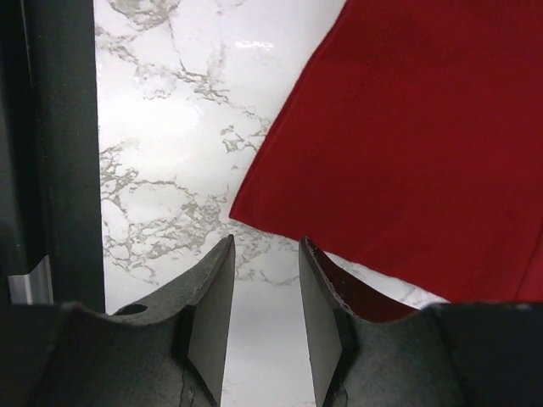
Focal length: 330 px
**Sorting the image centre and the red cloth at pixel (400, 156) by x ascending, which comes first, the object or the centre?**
the centre

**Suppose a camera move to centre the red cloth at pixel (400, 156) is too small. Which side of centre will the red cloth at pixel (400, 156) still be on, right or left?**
right

